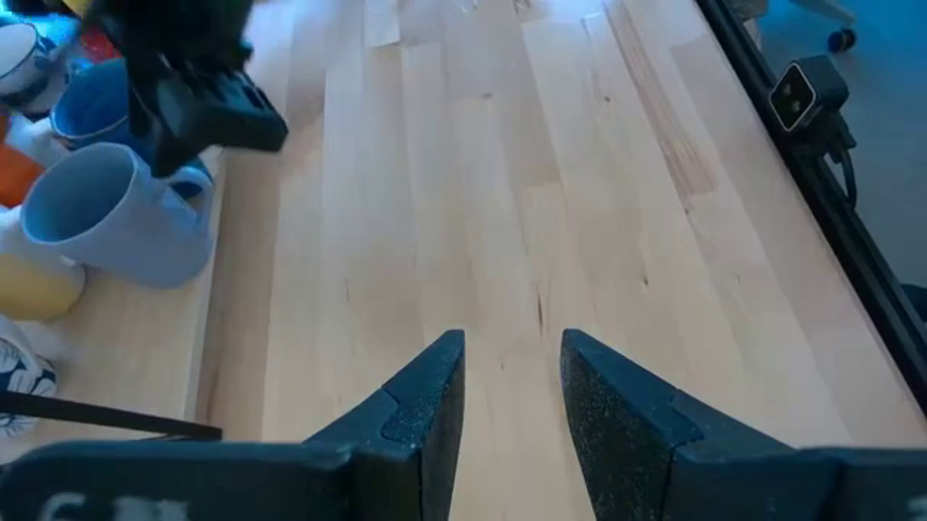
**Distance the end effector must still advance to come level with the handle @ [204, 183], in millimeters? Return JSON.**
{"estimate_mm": 336}

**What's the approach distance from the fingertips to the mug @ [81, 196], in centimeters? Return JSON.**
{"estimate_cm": 25.5}

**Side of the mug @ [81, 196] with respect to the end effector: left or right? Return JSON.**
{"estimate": "left"}

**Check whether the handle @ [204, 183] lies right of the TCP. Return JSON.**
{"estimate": false}

